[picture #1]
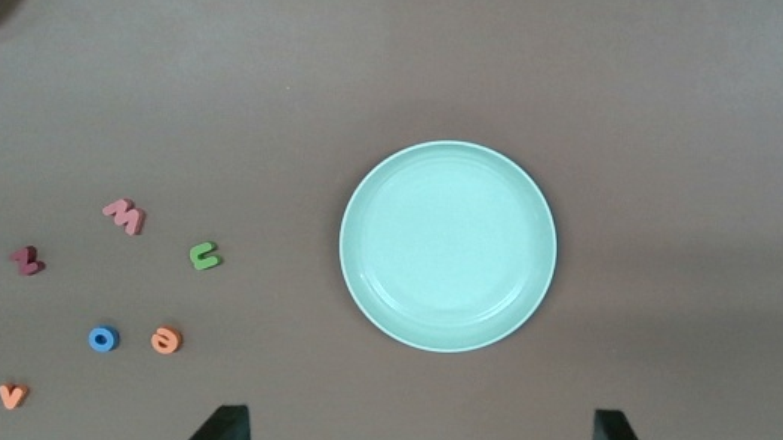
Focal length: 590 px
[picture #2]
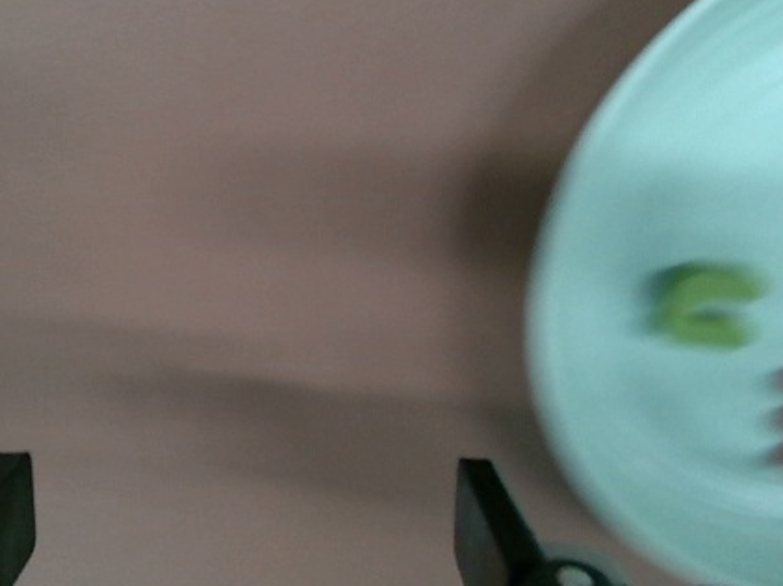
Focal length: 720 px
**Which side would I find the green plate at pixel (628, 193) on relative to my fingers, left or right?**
right

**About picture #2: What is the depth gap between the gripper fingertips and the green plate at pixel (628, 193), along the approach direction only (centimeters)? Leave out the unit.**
3.7

